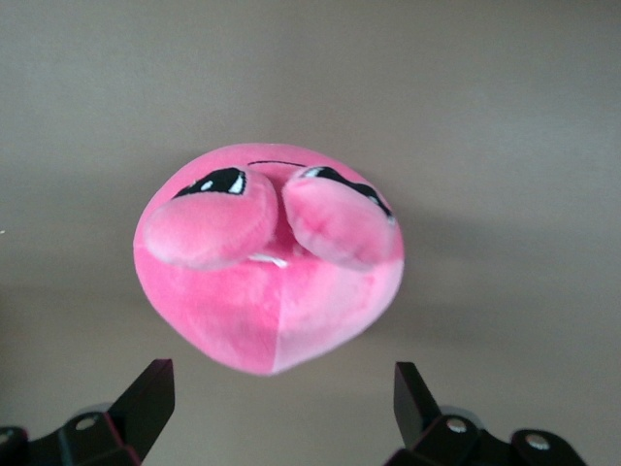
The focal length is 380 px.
tool tip to the toy at (245,281) = 5.7 cm
